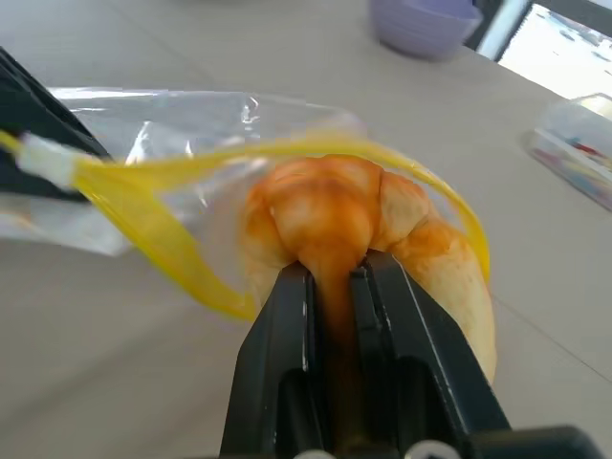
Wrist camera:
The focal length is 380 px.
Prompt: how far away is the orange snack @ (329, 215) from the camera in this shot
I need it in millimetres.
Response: 84

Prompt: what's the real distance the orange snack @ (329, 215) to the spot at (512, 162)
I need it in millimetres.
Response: 290

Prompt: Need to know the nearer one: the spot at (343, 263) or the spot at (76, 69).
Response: spot at (343, 263)

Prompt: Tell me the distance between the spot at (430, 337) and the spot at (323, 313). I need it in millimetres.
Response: 21

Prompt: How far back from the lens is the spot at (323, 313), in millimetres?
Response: 75

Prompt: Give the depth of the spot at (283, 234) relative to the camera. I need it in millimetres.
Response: 87

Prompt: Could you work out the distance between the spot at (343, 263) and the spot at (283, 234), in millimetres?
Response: 16

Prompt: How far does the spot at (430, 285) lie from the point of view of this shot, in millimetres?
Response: 97

